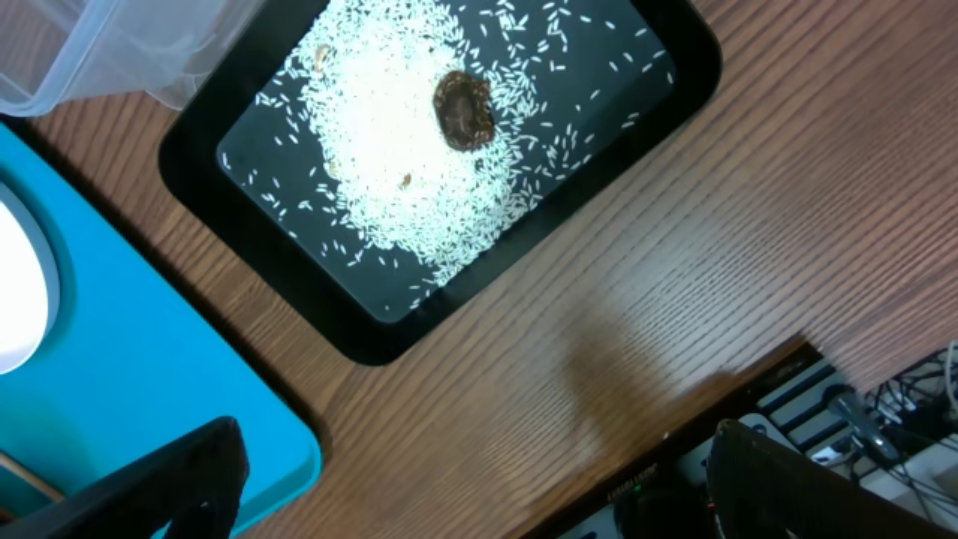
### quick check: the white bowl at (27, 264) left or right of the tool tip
Left.

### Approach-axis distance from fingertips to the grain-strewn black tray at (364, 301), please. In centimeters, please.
About 22.9 cm.

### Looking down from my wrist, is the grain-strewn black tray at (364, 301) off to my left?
Yes

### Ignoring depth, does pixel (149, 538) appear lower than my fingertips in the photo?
Yes.

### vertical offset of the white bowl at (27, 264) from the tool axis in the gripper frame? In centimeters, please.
7.2 cm down.

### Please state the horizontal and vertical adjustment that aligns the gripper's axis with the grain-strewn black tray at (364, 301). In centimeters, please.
7.9 cm to the left, 9.3 cm down.

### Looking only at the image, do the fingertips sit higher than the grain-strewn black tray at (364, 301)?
No.

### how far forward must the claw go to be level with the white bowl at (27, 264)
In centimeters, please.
24.5 cm.

